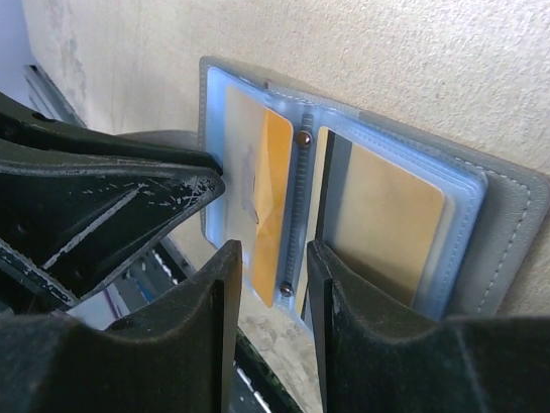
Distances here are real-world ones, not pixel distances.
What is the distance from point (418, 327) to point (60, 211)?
147 millimetres

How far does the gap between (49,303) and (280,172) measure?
0.11 metres

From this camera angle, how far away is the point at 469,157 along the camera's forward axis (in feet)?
0.34

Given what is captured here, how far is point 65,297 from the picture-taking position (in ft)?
0.54

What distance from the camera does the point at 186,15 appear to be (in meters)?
0.20

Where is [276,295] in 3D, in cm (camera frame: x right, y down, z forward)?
(0.0, 3.9, 17.4)

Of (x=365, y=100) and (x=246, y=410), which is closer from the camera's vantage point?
(x=365, y=100)

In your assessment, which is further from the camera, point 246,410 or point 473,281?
point 246,410

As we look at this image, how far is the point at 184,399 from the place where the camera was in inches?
2.48

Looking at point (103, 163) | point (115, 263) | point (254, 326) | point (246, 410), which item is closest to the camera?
point (103, 163)

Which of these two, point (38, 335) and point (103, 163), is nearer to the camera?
point (38, 335)

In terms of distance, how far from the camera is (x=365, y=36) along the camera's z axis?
0.388ft

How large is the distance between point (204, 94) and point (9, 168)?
0.09m

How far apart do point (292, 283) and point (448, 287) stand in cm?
7.3

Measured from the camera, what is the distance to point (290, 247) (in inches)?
6.33

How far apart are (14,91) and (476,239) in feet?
2.21

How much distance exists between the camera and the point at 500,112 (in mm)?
94

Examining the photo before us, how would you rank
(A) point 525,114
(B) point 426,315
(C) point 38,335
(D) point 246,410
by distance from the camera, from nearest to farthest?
(C) point 38,335, (A) point 525,114, (B) point 426,315, (D) point 246,410

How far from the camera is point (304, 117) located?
0.14 m

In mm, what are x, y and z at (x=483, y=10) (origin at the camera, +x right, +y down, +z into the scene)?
(49, -46, 91)

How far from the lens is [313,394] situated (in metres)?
0.19

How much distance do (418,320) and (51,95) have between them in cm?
57.0

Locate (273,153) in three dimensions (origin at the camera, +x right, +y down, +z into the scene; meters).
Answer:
(0.000, -0.020, 0.149)
